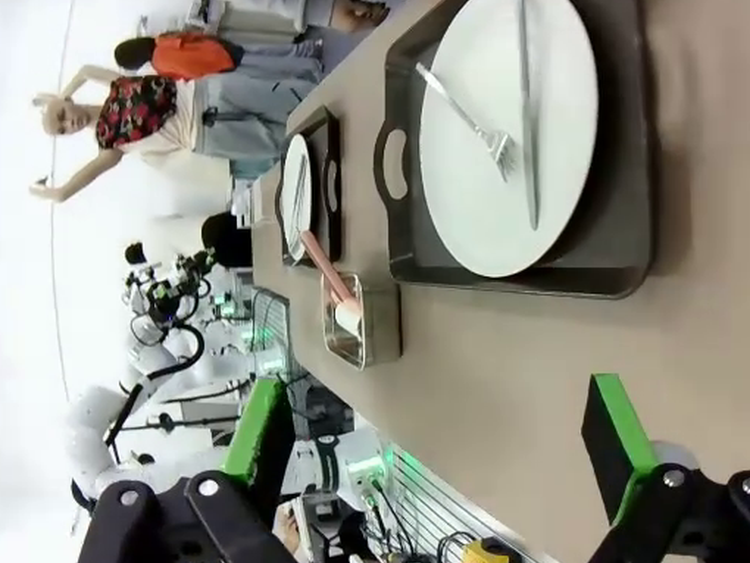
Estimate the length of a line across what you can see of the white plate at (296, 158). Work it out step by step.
Physical span ≈ 27.0 cm
Edges: (296, 135), (296, 260)
Apparent span = 260 - 135 = 125 px
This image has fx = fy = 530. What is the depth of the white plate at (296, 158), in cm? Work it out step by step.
Depth = focal length · physical span / apparent span = 530 · 27.0 / 125 = 114.5 cm
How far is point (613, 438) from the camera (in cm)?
12.2
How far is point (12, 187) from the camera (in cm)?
322.0
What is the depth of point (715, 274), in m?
0.29
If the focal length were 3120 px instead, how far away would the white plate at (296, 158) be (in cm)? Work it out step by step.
Depth = focal length · physical span / apparent span = 3120 · 27.0 / 125 = 673.9 cm
